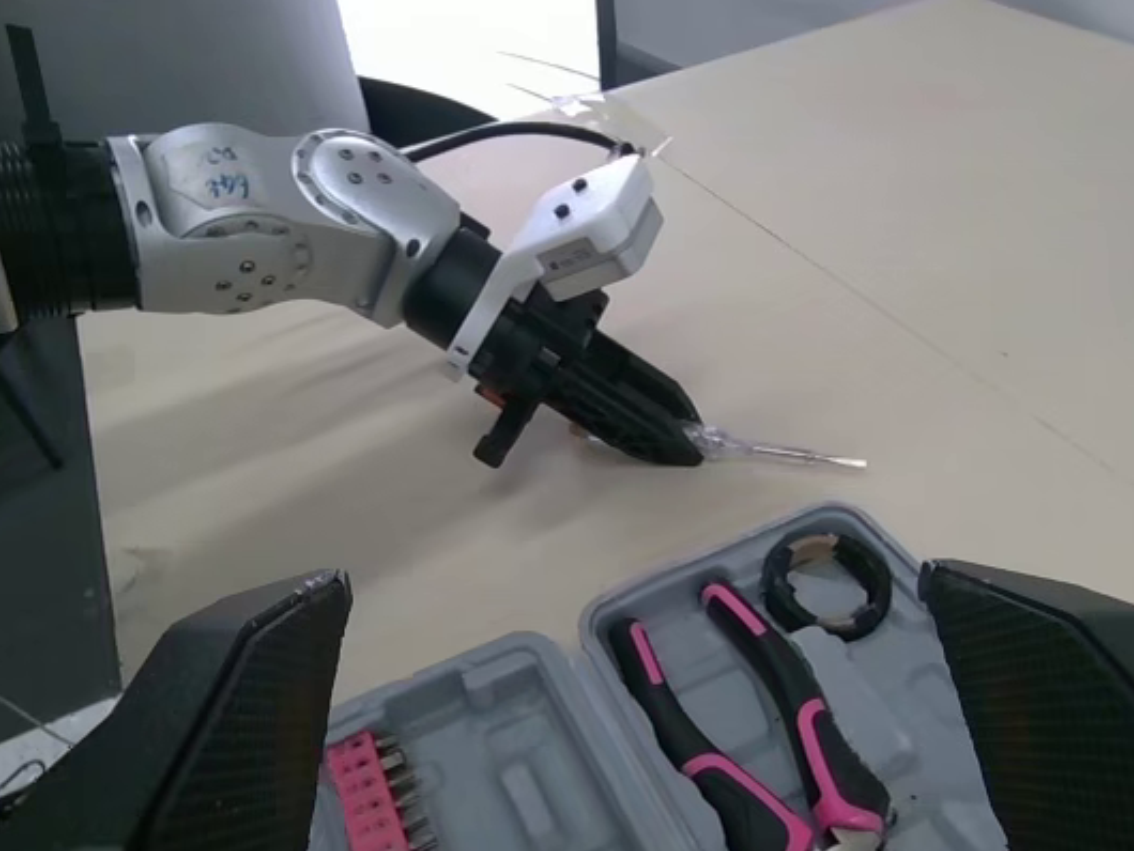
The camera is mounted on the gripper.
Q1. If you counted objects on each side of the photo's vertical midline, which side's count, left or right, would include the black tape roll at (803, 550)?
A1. right

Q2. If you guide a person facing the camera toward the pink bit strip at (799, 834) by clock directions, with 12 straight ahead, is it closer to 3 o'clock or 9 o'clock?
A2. 9 o'clock

